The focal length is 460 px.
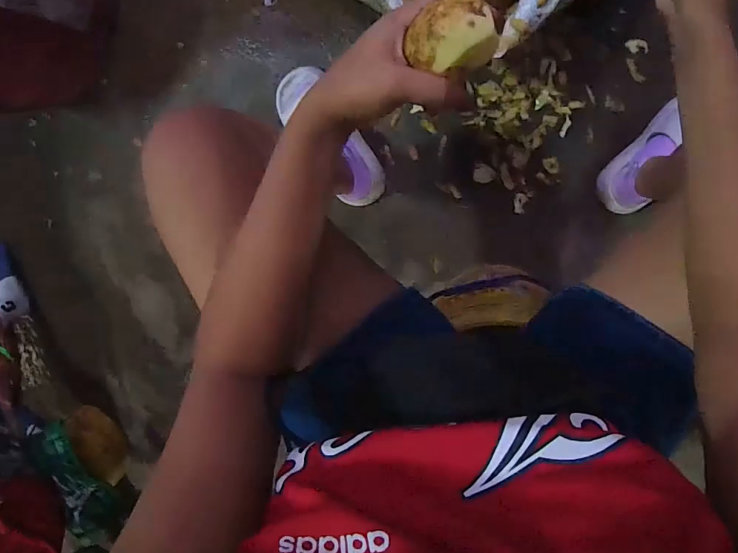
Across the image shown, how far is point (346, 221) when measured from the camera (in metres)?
0.82

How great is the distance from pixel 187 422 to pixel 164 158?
0.21 metres

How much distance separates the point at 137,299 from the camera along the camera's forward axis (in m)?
1.05

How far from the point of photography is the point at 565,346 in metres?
0.33

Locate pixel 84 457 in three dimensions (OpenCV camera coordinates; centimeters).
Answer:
(-72.1, 46.0, 91.9)

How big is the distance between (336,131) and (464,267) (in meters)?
0.54

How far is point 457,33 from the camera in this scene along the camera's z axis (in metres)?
0.24

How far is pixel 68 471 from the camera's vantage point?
88.6 centimetres

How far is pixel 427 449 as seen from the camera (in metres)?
0.24

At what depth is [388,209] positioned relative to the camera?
2.633ft

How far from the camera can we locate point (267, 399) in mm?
312

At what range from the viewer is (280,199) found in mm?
299

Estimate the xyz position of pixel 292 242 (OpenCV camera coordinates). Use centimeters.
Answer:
(-5.1, -2.2, 30.3)

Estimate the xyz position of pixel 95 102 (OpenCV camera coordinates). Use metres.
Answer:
(-0.680, -0.401, 0.912)
